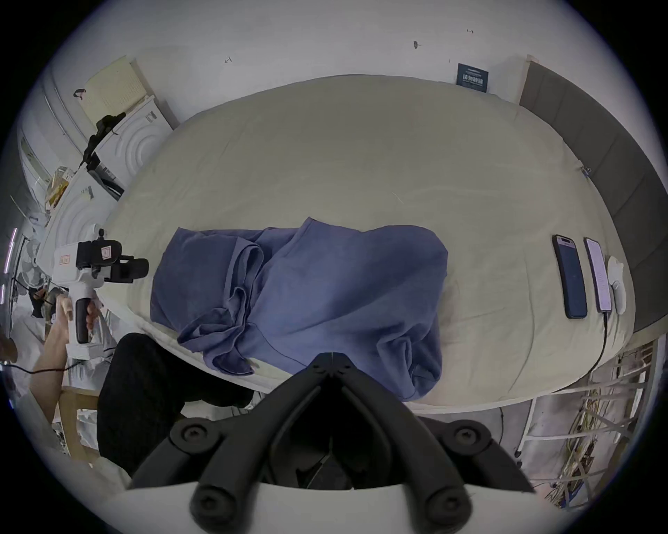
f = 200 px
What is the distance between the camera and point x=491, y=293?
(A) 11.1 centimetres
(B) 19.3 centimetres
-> B
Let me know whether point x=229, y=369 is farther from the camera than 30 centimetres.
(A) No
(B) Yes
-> A
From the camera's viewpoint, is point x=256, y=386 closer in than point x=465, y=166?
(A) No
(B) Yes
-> B
